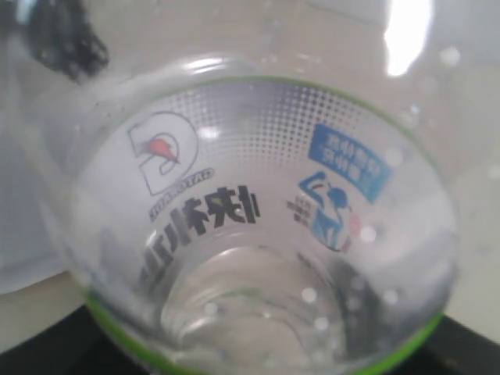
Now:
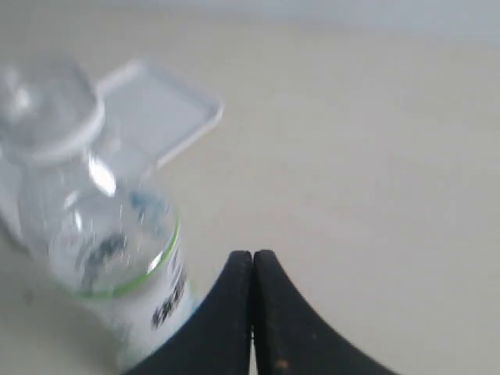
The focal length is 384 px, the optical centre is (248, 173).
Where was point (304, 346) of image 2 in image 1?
on the gripper
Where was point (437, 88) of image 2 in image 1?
out of view
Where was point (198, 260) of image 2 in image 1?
out of view
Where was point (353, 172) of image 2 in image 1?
out of view
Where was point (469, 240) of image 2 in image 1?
out of view
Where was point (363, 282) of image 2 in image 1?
out of view
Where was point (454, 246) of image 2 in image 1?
out of view
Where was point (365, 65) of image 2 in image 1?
out of view
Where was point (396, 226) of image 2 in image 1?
out of view
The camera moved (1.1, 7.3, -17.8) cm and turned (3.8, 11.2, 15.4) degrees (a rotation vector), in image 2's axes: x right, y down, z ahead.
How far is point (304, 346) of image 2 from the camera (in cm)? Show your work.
In image 1: it moves with the camera, so can't triangulate
Depth: about 6.7 cm
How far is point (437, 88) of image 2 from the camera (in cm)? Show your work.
In image 1: out of view, so can't triangulate
Depth: about 48.4 cm
